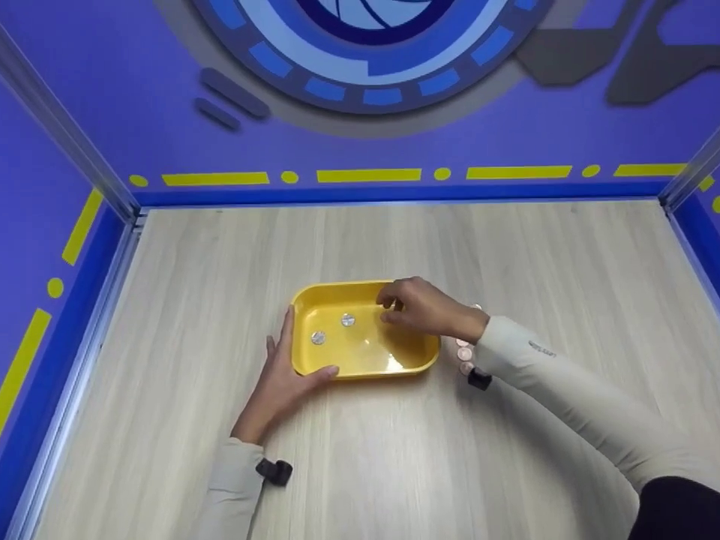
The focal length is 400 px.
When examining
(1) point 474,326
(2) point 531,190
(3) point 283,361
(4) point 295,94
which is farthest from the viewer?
(2) point 531,190

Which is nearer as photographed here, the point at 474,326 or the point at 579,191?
the point at 474,326

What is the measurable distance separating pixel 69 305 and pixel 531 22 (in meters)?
0.913

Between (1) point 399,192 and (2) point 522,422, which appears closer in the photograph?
(2) point 522,422

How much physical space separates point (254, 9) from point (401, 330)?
54.3 cm

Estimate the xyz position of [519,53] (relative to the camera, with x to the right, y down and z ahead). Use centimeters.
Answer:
(25.1, -34.1, 61.0)

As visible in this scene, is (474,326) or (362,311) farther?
(362,311)

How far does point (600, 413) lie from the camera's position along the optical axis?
440 mm

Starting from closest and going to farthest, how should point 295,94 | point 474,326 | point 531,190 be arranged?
1. point 474,326
2. point 295,94
3. point 531,190

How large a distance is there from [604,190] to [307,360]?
2.451ft

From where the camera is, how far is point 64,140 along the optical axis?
721 mm

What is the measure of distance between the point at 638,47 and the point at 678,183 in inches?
15.04

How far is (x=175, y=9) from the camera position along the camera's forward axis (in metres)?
0.561

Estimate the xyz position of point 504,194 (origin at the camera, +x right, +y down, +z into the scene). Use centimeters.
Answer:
(32.0, -16.8, 86.3)

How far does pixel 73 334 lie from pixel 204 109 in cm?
48.6

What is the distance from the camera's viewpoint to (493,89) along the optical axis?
0.664m

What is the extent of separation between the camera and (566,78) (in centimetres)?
63.9

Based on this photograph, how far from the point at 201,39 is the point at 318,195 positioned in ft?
1.176

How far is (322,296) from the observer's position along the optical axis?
2.399 ft

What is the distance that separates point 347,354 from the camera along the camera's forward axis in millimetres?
681

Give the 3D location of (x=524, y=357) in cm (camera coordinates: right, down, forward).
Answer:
(20.7, 11.0, 49.5)

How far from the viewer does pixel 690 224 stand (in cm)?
84.4

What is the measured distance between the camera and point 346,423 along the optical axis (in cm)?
63.5
